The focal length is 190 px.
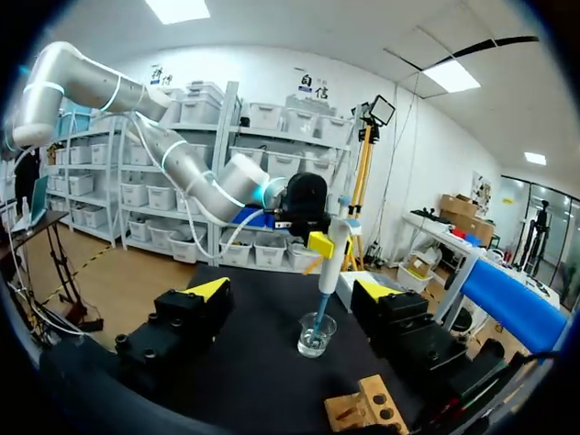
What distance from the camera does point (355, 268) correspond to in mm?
1643

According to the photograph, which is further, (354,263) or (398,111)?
(398,111)

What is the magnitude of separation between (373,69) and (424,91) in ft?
2.90

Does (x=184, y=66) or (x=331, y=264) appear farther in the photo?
(x=184, y=66)

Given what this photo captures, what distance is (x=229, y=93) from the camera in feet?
4.54

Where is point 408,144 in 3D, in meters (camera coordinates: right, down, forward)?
(1.711, -1.043, 2.264)

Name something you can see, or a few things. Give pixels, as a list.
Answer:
- beaker (316, 337)
- blue padded bar (514, 306)

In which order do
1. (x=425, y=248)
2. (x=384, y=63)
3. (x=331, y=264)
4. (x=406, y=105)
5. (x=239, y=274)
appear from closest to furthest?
(x=331, y=264)
(x=239, y=274)
(x=384, y=63)
(x=406, y=105)
(x=425, y=248)

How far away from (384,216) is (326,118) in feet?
5.35

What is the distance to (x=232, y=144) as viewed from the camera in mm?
1823

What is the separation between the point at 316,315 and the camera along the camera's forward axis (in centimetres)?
34.1

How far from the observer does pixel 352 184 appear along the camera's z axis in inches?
66.22

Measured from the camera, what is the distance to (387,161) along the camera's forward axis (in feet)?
7.42

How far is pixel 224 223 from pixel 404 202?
2.76 m

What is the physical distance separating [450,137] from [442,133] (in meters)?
0.24

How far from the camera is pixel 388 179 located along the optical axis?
2315mm

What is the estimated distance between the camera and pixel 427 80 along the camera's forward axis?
1556mm

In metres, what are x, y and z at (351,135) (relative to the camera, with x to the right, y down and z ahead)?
(0.582, -0.772, 1.642)
